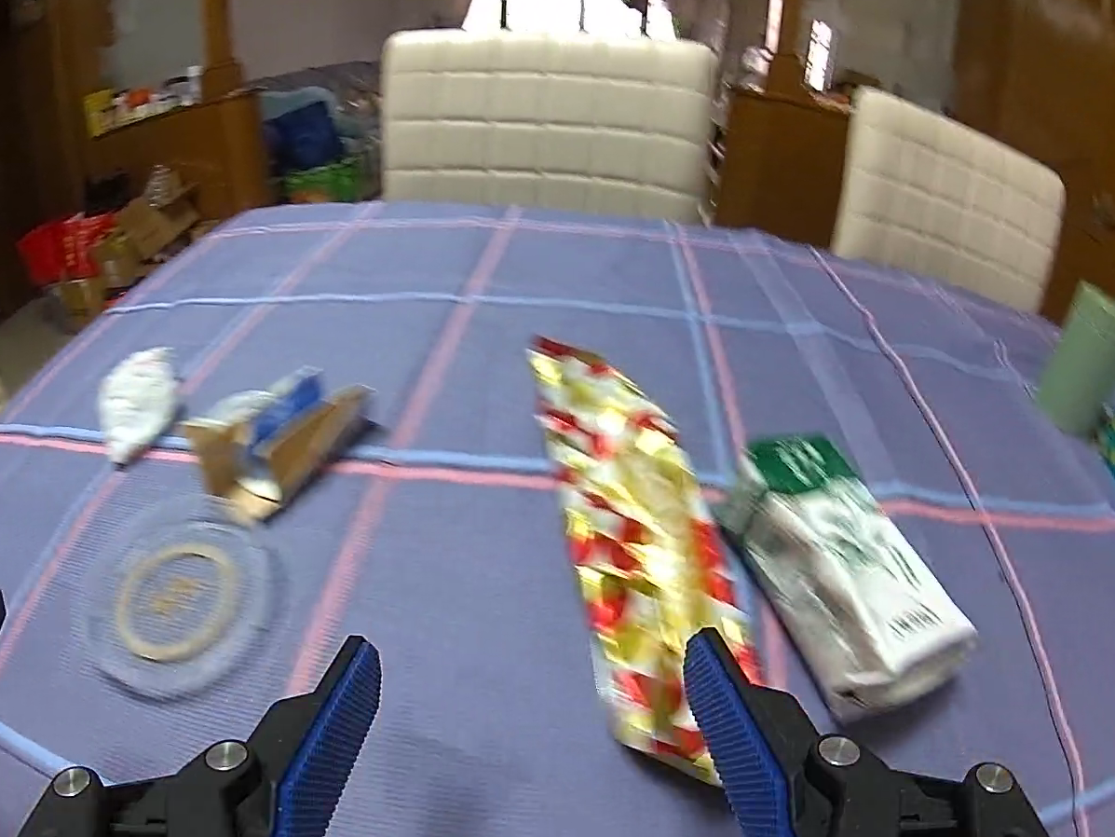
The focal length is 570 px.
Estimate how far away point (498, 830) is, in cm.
14.2
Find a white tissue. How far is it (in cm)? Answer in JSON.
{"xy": [141, 395], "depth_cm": 25.1}
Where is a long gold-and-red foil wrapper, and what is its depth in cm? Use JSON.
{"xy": [643, 534], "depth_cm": 21.1}
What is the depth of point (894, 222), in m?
0.58
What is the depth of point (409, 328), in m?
0.34
